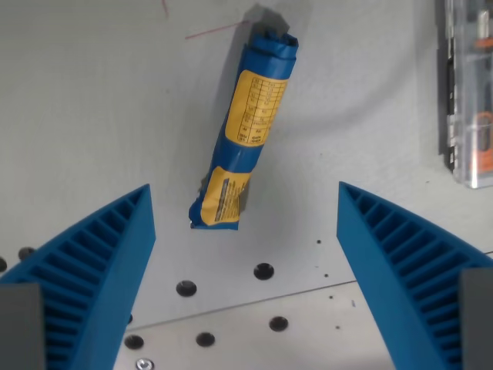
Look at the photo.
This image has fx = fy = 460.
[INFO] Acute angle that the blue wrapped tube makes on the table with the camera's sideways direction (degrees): 74 degrees
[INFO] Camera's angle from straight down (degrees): 26 degrees
